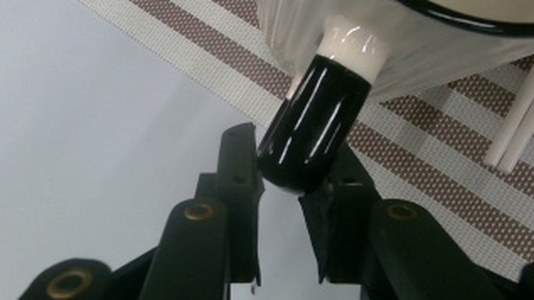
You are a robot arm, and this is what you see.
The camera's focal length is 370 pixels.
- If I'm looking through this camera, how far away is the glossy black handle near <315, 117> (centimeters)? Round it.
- about 7 cm
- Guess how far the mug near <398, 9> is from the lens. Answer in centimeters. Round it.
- about 5 cm
